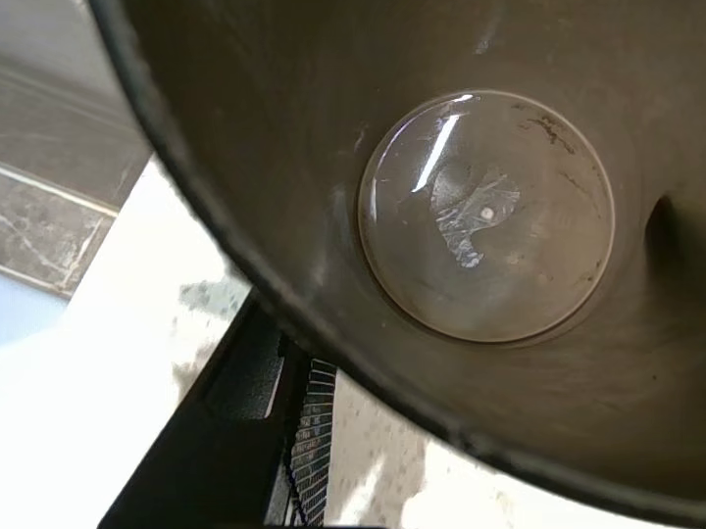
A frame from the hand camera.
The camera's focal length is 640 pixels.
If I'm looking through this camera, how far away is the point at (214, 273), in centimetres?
28.0
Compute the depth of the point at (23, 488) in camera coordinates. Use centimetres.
26.1
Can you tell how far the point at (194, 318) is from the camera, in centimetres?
27.6
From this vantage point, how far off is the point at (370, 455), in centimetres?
26.1
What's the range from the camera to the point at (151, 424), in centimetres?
26.6
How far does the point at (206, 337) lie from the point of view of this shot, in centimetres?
27.4
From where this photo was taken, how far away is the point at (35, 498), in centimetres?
26.0
